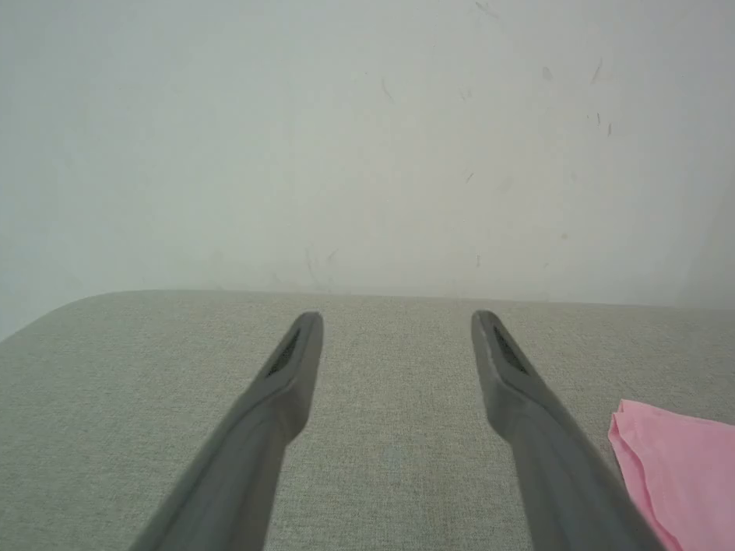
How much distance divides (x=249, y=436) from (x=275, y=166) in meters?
0.53

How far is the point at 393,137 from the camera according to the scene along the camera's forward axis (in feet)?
1.68

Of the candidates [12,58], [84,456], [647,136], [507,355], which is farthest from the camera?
[12,58]

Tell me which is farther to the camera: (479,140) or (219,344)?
(479,140)

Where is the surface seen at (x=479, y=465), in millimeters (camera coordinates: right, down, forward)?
(69, 117, 231)

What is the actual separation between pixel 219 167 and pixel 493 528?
54.0 centimetres

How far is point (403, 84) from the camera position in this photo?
1.573 ft

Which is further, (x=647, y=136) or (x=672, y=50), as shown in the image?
(x=647, y=136)

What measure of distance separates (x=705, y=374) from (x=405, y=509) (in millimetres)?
287

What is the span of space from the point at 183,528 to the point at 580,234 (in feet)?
1.99

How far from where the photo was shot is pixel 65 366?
1.168ft

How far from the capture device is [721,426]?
0.24 m

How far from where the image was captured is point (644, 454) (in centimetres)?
22.4

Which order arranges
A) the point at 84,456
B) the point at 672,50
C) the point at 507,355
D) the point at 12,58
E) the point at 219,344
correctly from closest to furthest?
the point at 507,355
the point at 84,456
the point at 219,344
the point at 672,50
the point at 12,58

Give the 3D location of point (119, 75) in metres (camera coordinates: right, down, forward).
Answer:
(-0.324, -0.264, 0.520)

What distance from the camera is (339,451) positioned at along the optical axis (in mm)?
248

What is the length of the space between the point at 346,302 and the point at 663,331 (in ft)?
1.13

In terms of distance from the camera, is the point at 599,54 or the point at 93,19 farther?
the point at 93,19

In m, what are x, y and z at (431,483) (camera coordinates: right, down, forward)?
(0.038, 0.123, 0.224)

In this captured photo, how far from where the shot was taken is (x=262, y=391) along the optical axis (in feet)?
0.26

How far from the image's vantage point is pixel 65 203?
0.62 meters

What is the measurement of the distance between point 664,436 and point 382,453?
19.0 cm

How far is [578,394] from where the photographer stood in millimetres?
280
